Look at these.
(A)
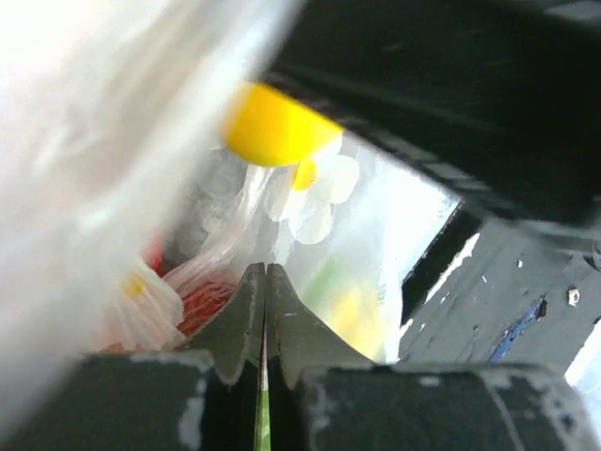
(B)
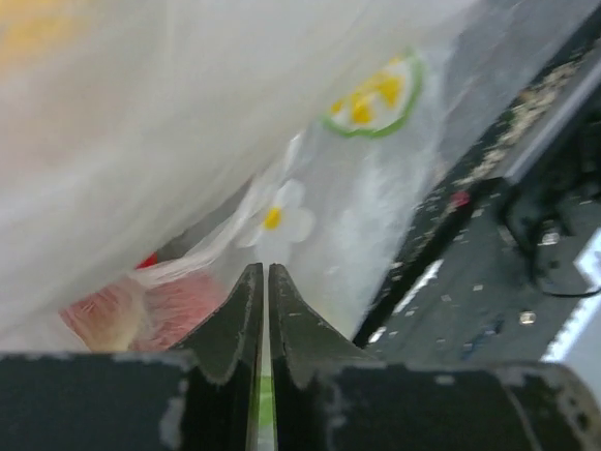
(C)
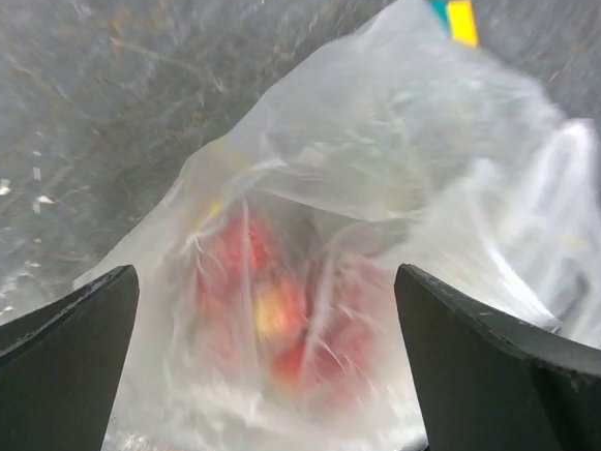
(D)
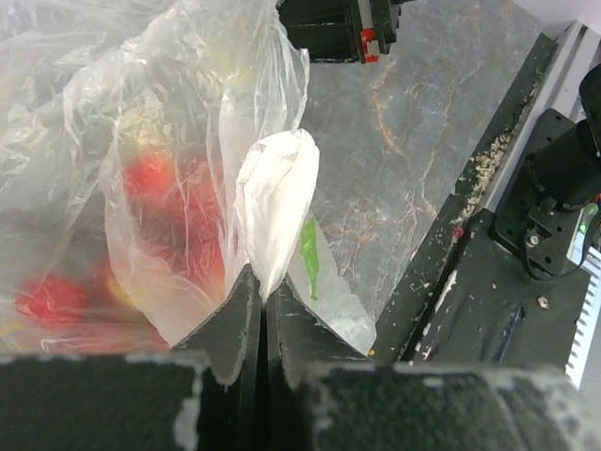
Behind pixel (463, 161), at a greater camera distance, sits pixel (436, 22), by 8.7 centimeters.
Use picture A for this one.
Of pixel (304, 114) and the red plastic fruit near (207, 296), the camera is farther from the red plastic fruit near (207, 296).
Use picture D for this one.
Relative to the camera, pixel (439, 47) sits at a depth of 50.5 centimeters.
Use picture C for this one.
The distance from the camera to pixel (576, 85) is 46.6 centimeters.
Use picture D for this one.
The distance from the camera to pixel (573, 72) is 56.0 centimeters.
